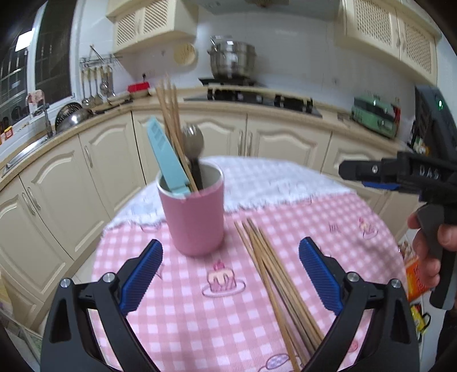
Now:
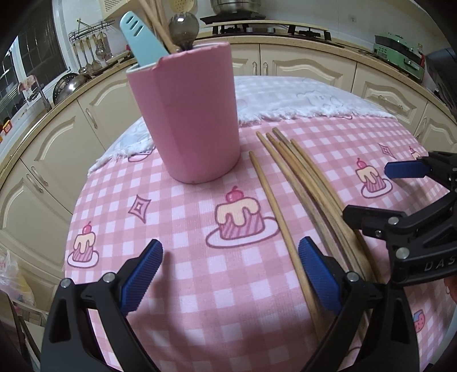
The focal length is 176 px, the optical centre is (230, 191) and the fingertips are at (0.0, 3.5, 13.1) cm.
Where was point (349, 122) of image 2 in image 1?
[308, 207]
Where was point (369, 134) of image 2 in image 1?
[322, 215]
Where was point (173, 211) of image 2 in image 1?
[180, 273]
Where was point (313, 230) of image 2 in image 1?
[264, 289]
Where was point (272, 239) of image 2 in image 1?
[241, 293]
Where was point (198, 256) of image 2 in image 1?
[197, 301]
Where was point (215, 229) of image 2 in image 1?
[207, 286]
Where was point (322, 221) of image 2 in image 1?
[271, 283]
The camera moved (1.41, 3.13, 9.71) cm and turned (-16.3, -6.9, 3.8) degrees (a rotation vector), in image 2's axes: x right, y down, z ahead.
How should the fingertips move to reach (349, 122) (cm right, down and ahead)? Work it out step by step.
Match in image 1: (308, 207)
Lens distortion: too large to triangulate
Estimated depth ≈ 20.3 cm
Right of the camera ≈ 17.8 cm
Down from the camera ≈ -10.3 cm
Offset = (right, down, depth) - fingertips = (17.8, -10.3, 20.3) - (0.0, 3.5, 13.1) = (17.8, -13.8, 7.2) cm
Between the fingers? no
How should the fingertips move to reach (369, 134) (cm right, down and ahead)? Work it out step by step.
Match in image 1: (322, 215)
Lens distortion: too large to triangulate
Estimated depth ≈ 18.4 cm
Right of the camera ≈ 20.0 cm
Down from the camera ≈ -8.2 cm
Offset = (right, down, depth) - fingertips = (20.0, -8.2, 18.4) - (0.0, 3.5, 13.1) = (20.0, -11.7, 5.3) cm
Between the fingers? no
